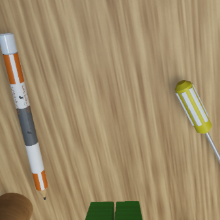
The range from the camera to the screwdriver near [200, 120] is 197 mm.
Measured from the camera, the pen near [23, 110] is 201 mm away.
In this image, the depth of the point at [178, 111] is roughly 209 mm.
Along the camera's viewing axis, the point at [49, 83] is 202 mm out.
